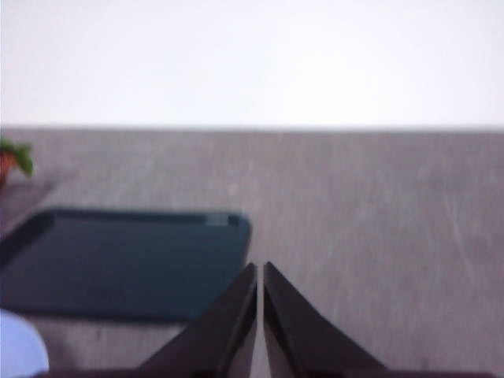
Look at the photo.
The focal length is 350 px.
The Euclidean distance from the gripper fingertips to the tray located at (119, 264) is 277mm.
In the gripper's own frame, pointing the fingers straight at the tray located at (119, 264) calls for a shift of 140mm to the left and 129mm down.
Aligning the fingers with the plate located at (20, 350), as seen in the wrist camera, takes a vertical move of 136mm down.
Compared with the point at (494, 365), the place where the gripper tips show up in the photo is higher.
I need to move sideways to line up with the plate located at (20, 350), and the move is 177mm to the left.
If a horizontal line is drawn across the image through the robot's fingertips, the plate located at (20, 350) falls below it.
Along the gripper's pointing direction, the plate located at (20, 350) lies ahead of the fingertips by 98mm.
